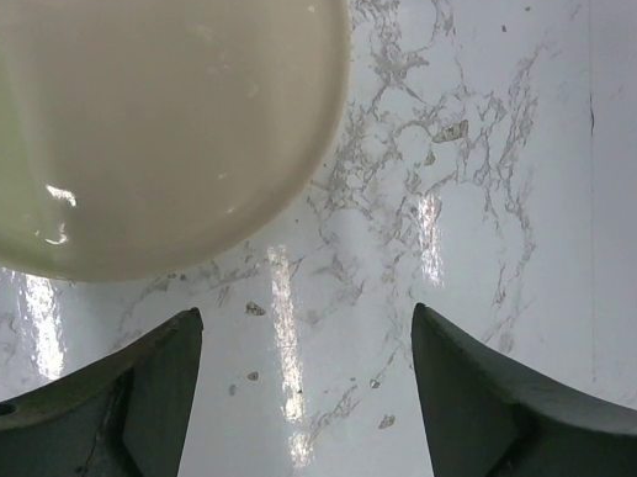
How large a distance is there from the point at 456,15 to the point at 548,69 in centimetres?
7.4

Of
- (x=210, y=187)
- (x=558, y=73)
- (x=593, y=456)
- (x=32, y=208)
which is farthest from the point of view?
(x=558, y=73)

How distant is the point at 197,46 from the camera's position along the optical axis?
0.716ft

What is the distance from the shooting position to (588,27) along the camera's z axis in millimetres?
314

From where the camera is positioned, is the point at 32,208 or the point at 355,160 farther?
the point at 355,160

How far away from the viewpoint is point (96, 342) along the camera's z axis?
20.7cm

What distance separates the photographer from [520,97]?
0.966ft

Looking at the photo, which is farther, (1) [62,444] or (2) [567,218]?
(2) [567,218]

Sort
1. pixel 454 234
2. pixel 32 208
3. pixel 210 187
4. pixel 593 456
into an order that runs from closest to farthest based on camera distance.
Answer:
pixel 593 456
pixel 32 208
pixel 210 187
pixel 454 234

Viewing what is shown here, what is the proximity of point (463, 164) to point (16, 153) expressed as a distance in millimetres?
223

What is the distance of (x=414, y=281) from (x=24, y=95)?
8.11 inches

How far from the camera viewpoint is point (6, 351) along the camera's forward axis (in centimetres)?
19.3

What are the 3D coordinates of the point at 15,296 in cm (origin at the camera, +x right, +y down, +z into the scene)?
(-12.5, 2.4, 19.4)

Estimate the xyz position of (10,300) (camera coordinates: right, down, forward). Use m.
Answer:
(-0.126, 0.025, 0.193)

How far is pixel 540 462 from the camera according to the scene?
65 mm

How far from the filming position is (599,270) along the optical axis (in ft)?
1.085

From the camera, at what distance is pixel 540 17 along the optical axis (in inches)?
11.70

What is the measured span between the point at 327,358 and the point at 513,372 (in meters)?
0.166

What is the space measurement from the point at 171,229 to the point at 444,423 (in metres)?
0.149

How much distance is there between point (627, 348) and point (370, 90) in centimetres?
26.9

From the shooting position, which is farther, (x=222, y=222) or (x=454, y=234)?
(x=454, y=234)

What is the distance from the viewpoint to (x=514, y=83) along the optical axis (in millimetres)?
292

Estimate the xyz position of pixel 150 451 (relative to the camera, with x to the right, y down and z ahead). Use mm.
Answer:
(-36, 46, 100)
